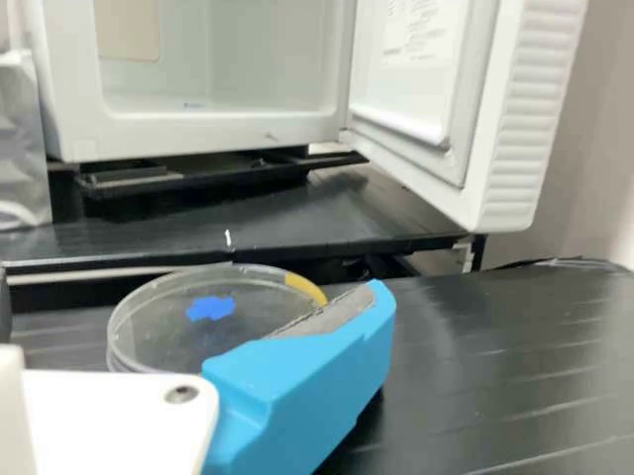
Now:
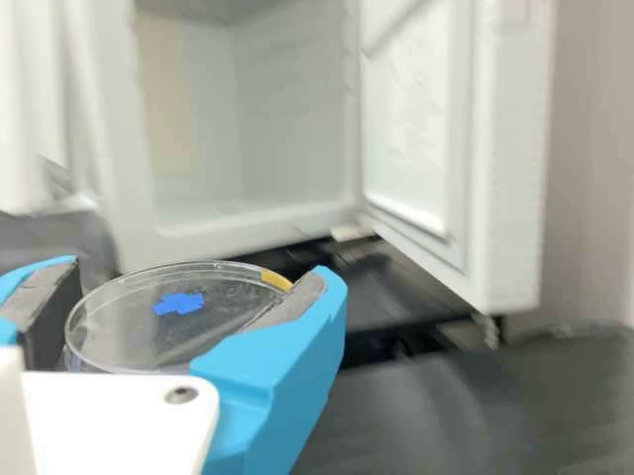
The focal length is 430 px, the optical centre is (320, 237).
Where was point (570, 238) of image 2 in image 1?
[567, 168]
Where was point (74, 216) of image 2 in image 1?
[0, 75]
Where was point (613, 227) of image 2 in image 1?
[620, 156]
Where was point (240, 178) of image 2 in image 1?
[210, 77]
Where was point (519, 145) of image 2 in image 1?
[551, 33]
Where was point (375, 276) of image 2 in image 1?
[350, 195]
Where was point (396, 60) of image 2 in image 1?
out of view
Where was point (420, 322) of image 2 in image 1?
[397, 242]
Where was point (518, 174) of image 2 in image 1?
[543, 70]
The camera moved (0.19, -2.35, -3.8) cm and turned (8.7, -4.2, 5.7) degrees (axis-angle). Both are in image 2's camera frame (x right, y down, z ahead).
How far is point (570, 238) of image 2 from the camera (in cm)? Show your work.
Match in image 1: (567, 168)
Lens distortion: small
Without the rotation = (567, 168) rotated by (-8.7, 4.2, -5.7) degrees = (601, 206)
Disparity in y = 206 - 238 = -32 px
Pixels from centre = 206 - 237 = -31 px
Depth = (focal length * move down - pixels from centre * move ahead) / disparity = (430 * (-2.35) - (-31) * (-3.8)) / (-32) = (-1010.5 - 117.8) / (-32) = -1128.3 / (-32) = 35.3 cm
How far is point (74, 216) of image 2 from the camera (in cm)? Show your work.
Match in image 1: (0, 75)
Lens distortion: small
Without the rotation = (0, 75) rotated by (-8.7, 4.2, -5.7) degrees = (47, 180)
Disparity in y = 180 - 216 = -36 px
Pixels from centre = 180 - 237 = -57 px
Depth = (focal length * move down - pixels from centre * move ahead) / disparity = (430 * (-2.35) - (-57) * (-3.8)) / (-36) = (-1010.5 - 216.6) / (-36) = -1227.1 / (-36) = 34.1 cm
